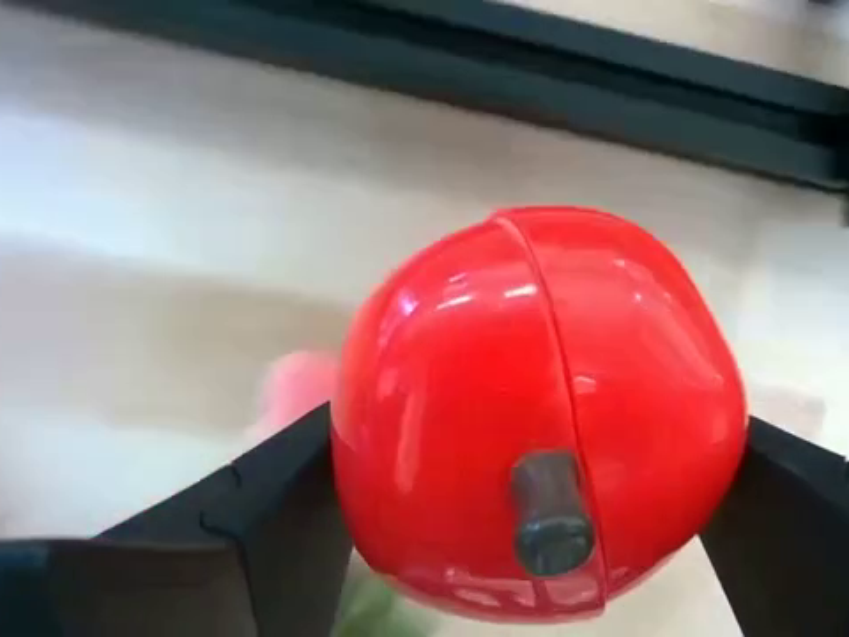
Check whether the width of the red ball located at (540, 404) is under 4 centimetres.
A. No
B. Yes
A
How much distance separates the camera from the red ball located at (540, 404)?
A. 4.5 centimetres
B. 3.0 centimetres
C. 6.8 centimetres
C
